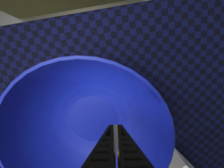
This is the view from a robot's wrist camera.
<question>What depth would a depth sensor at the camera report for the bowl located at (79, 112)? Answer in cm.</question>
<answer>17.0 centimeters</answer>
<question>Say which is nearer to the lens: point (35, 117) or point (89, 124).</question>
<answer>Point (35, 117)</answer>
<question>distance from camera to point (112, 71)? Answer in cm.</question>
<answer>12.1 centimeters</answer>
<question>Please tell me the depth of point (91, 89) as seen from the camera. Answer in cm.</question>
<answer>16.0 centimeters</answer>
<question>Estimate how far from the lens point (0, 6) is. Answer in cm.</question>
<answer>66.7 centimeters</answer>
